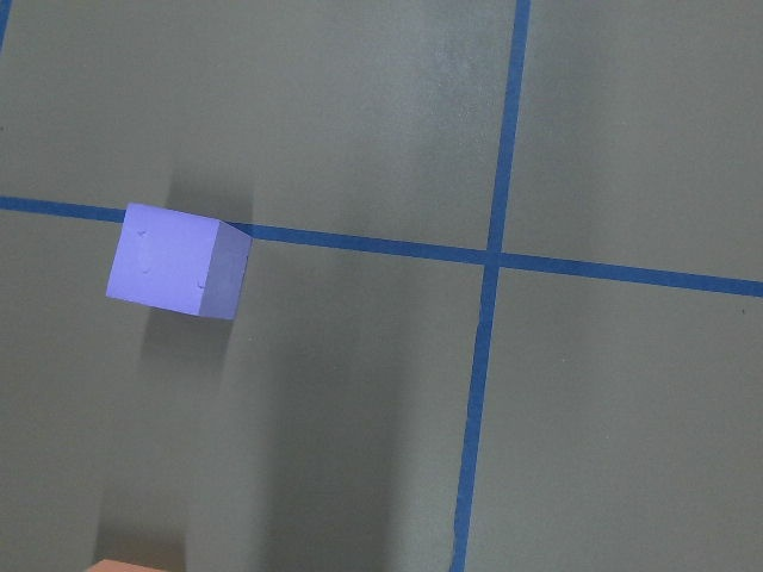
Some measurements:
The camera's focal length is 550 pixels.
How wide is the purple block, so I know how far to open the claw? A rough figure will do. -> 3 inches
